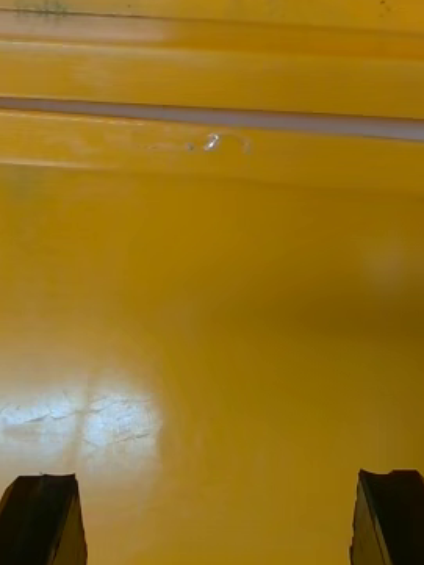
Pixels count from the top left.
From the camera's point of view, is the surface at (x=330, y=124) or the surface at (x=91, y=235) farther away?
The surface at (x=91, y=235).
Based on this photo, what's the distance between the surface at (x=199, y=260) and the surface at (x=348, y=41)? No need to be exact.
Approximately 99 mm.
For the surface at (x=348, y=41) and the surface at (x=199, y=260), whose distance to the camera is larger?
The surface at (x=199, y=260).
